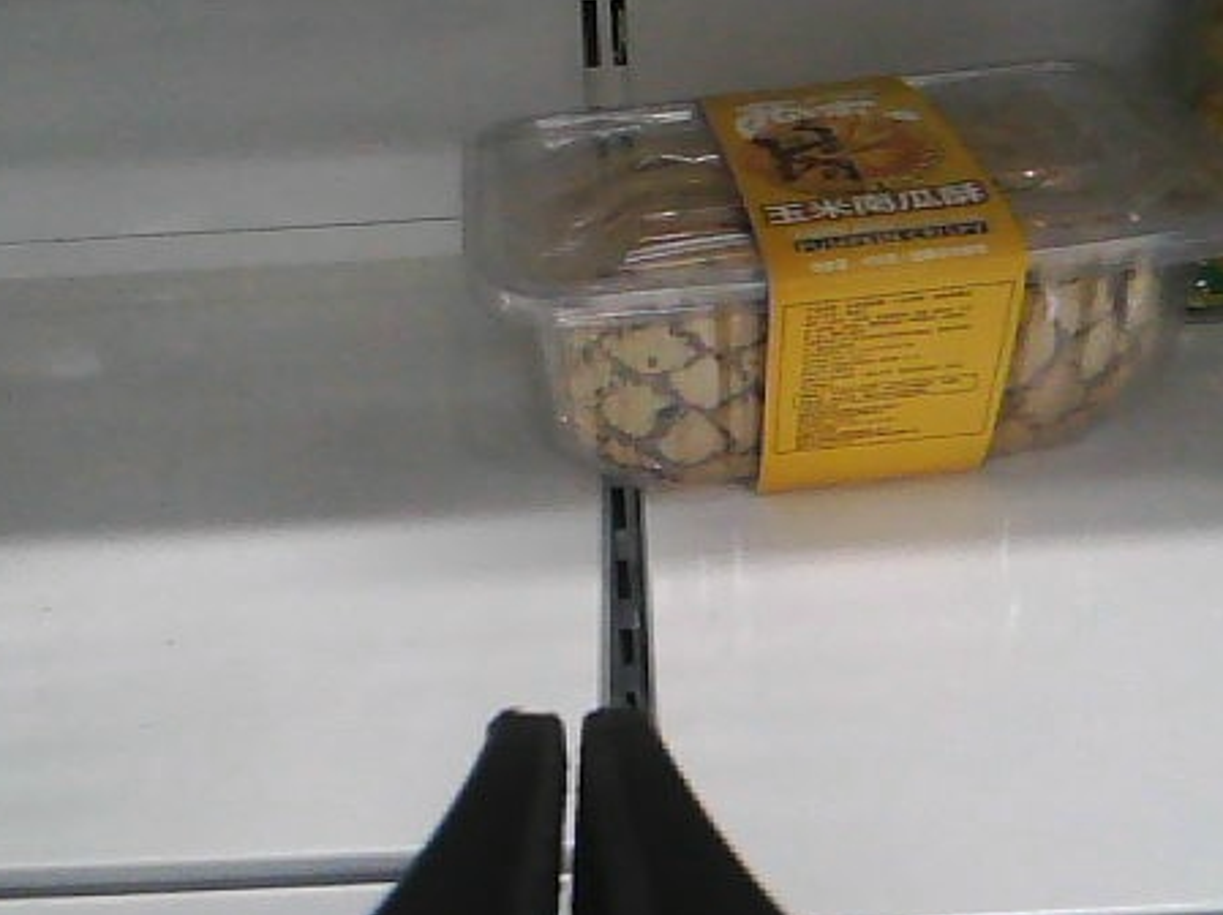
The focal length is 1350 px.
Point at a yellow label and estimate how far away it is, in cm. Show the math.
Location: (892, 246)
Edges: (772, 293), (1025, 256)
Size in the image = √((1025 − 772)² + (293 − 256)²) = 256 px
True size ≈ 7.2 cm
Distance from the camera = focal length × true size / size in the image = 1350 × 7.2 / 256 = 38.0 cm
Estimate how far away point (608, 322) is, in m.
0.396
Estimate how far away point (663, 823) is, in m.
0.095
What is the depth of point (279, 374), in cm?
53.4
